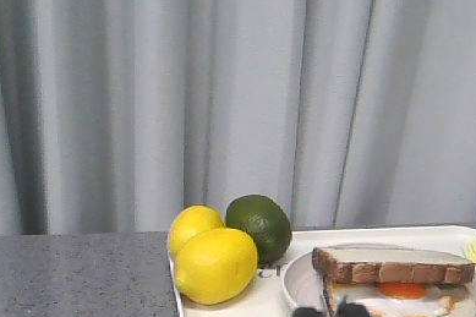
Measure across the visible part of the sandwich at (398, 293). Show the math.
Physical size ≈ 13.8 cm
Opposite edges: (323, 293), (470, 293)
Size in the image = 470 − 323 = 147 px
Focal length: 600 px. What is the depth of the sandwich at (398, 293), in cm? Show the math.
Depth = focal length × physical size / size in the image = 600 × 13.8 / 147 = 56.3 cm
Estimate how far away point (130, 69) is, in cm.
64.4
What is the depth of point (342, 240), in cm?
70.2
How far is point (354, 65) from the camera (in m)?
0.70
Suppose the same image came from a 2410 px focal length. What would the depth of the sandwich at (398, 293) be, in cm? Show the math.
Depth = focal length × physical size / size in the image = 2410 × 13.8 / 147 = 226.2 cm
